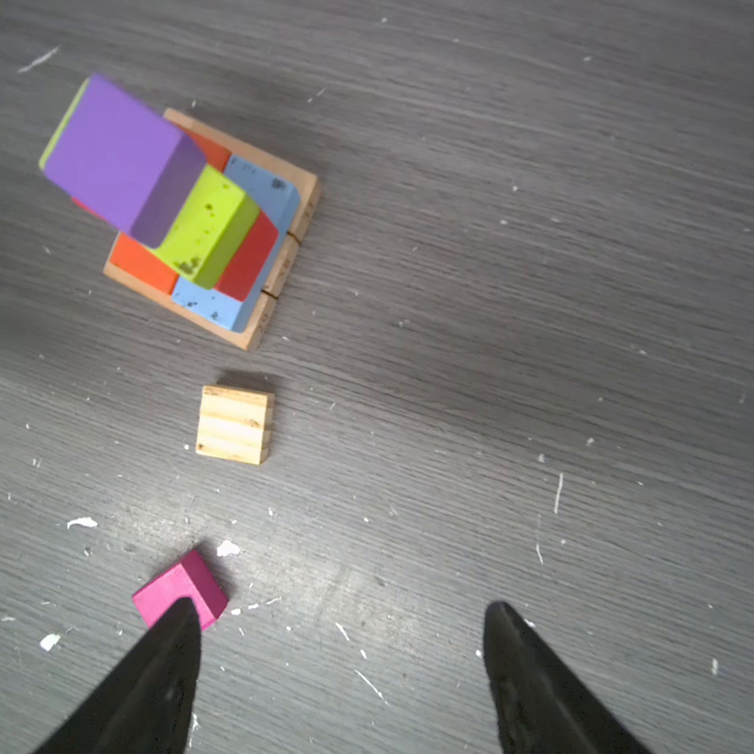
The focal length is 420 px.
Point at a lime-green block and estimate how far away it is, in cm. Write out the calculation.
Location: (218, 213)
Edges: (179, 273), (236, 184)
Size in pixels = √((236 − 179)² + (273 − 184)²) = 106 px
Physical size ≈ 3.0 cm
Distance from the camera = focal length × physical size ÷ size in pixels = 420 × 3.0 ÷ 106 = 11.9 cm
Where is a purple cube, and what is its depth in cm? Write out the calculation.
Location: (122, 158)
Edges: (91, 210), (155, 113)
Size in pixels = √((155 − 91)² + (210 − 113)²) = 116 px
Physical size ≈ 2.9 cm
Distance from the camera = focal length × physical size ÷ size in pixels = 420 × 2.9 ÷ 116 = 10.5 cm
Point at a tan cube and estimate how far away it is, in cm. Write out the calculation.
Location: (235, 412)
Edges: (199, 419), (271, 430)
Size in pixels = √((271 − 199)² + (430 − 419)²) = 73 px
Physical size ≈ 3.2 cm
Distance from the camera = focal length × physical size ÷ size in pixels = 420 × 3.2 ÷ 73 = 18.4 cm
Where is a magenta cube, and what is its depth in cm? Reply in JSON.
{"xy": [189, 579], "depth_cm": 18.9}
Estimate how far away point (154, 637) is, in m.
0.080
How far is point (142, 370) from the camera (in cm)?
20.5
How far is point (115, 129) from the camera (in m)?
0.109
